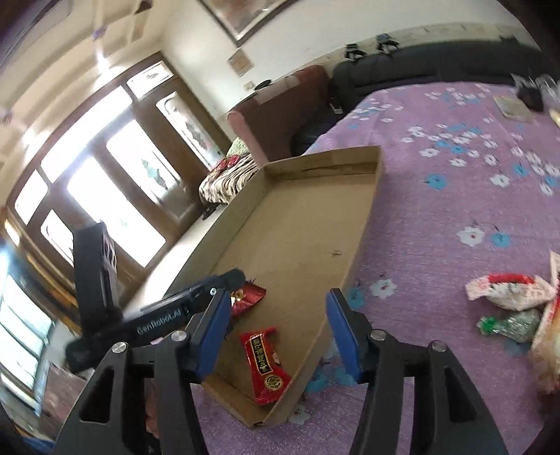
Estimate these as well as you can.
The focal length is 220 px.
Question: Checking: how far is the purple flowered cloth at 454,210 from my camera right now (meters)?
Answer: roughly 0.156 m

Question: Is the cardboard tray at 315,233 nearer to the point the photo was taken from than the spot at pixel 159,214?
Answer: yes

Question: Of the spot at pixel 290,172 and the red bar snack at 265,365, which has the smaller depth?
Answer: the red bar snack at 265,365

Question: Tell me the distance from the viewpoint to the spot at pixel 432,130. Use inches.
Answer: roughly 9.8 in

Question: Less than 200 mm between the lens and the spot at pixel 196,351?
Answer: yes

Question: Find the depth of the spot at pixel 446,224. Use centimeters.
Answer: roughly 15.5 cm

